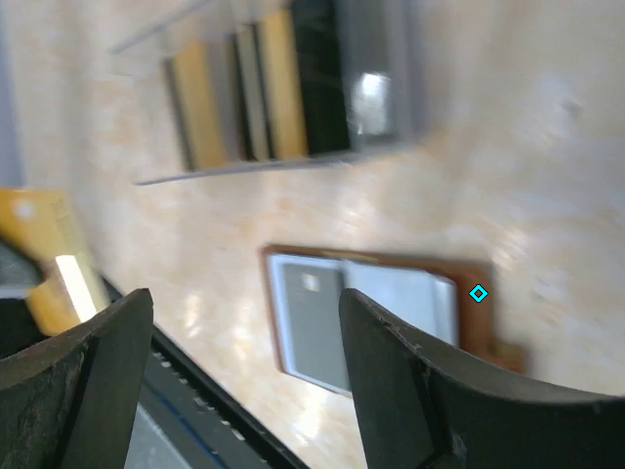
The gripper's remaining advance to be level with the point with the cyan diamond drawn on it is 35 mm.
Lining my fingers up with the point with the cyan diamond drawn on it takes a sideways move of 116 mm right.
